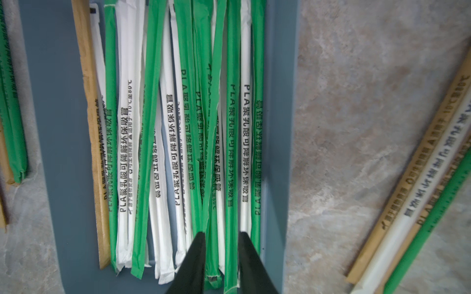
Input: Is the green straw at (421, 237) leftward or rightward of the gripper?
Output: right
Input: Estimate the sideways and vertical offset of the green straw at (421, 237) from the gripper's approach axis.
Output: right by 14.9 cm, down by 2.8 cm
